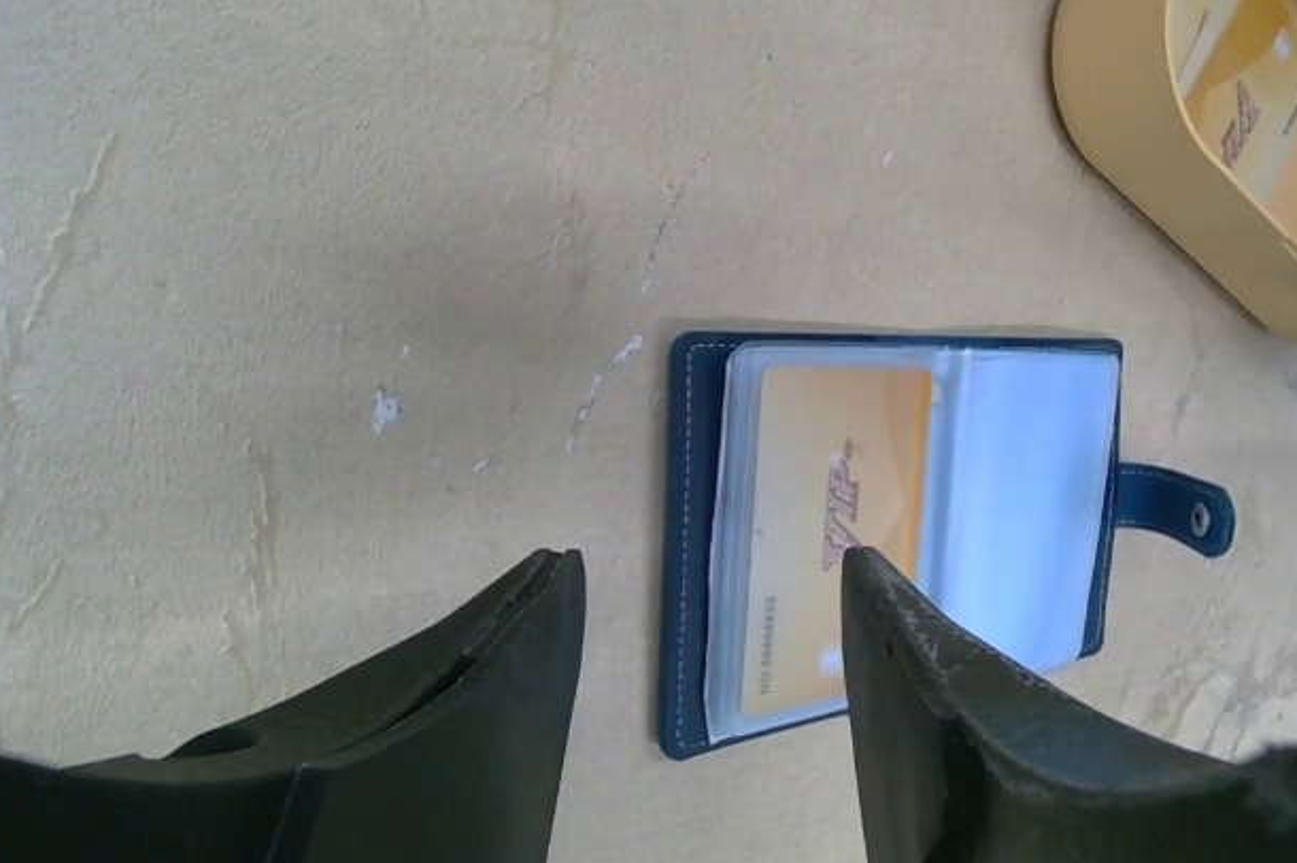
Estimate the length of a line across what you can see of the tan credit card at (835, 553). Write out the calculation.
Actual size ≈ 8.6 cm
Edges: (826, 701), (848, 368)
Apparent size = √((848 - 826)² + (701 - 368)²) = 334 px
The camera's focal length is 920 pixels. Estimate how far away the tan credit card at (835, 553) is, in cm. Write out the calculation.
Distance = focal length × actual size / apparent size = 920 × 8.6 / 334 = 23.7 cm
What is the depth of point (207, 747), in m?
0.07
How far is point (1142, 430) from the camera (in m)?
0.31
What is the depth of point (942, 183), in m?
0.25
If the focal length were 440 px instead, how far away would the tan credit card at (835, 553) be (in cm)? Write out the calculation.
Distance = focal length × actual size / apparent size = 440 × 8.6 / 334 = 11.3 cm
